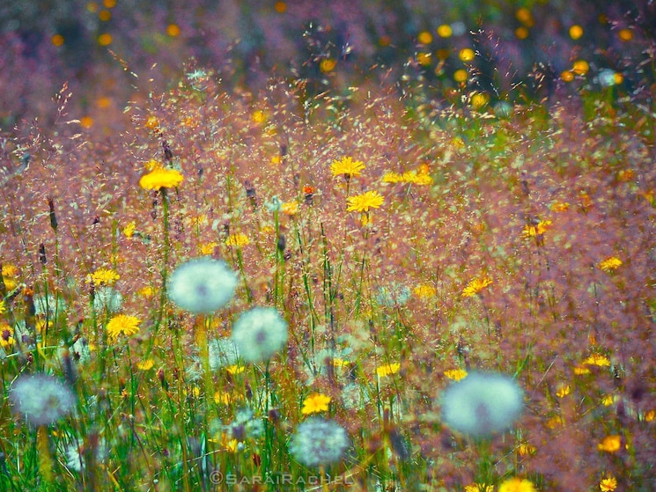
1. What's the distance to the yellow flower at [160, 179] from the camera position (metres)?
0.717 metres.
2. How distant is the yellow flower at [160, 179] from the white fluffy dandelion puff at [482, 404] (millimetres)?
It comes to 257 millimetres.
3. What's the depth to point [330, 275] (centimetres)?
I'd estimate 73.7 centimetres.
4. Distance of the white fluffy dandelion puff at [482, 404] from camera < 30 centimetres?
No.
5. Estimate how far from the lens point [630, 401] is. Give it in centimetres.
Roughly 61.8 centimetres.
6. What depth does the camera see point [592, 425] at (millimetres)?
The depth is 619 millimetres.
